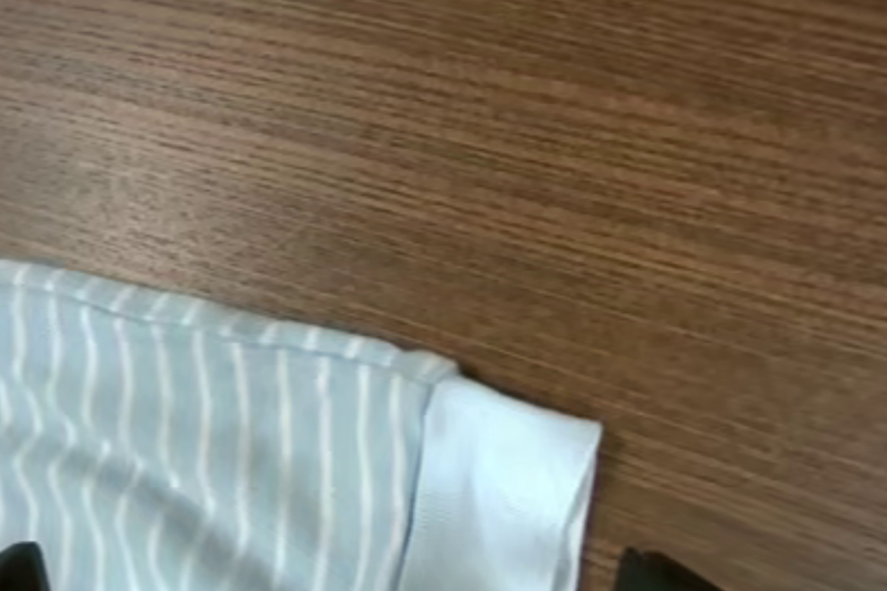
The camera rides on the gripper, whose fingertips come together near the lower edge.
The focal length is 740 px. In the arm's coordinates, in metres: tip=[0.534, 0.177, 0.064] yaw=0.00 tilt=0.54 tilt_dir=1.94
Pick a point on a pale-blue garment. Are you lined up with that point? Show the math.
Pale-blue garment: at (296, 506)
Going straight down, the gripper lands at: (414, 492)
Offset right in the image ≈ -0.028 m
Offset up in the image ≈ -0.005 m
Image right, in the arm's axes = (cos(yaw), sin(yaw)) = (cos(0.00), sin(0.00)) = (1.000, 0.000)
Image up, in the arm's axes = (-sin(yaw), cos(yaw)) = (0.000, 1.000)
Move = offset right × image right + offset up × image up = -0.028 × (1.000, 0.000) + (-0.005) × (0.000, 1.000) = (-0.028, -0.005) m
Target = tip + move = (0.534, 0.177) + (-0.028, -0.005) = (0.506, 0.172) m
Length of the move = √((-0.028)² + (-0.005)²) = 0.028 m
Lined up (within 0.02 m)? 0.028 ≥ 0.02, so no
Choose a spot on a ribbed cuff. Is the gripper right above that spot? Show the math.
Ribbed cuff: at (506, 461)
Going straight down, the gripper lands at: (414, 492)
Offset right in the image ≈ 0.020 m
Offset up in the image ≈ 0.008 m
Image right, in the arm's axes = (cos(yaw), sin(yaw)) = (cos(0.00), sin(0.00)) = (1.000, 0.000)
Image up, in the arm's axes = (-sin(yaw), cos(yaw)) = (0.000, 1.000)
Move = offset right × image right + offset up × image up = 0.020 × (1.000, 0.000) + 0.008 × (0.000, 1.000) = (0.020, 0.008) m
Target = tip + move = (0.534, 0.177) + (0.020, 0.008) = (0.554, 0.185) m
Length of the move = √(0.020² + 0.008²) = 0.022 m
Lined up (within 0.02 m)? 0.022 ≥ 0.02, so no
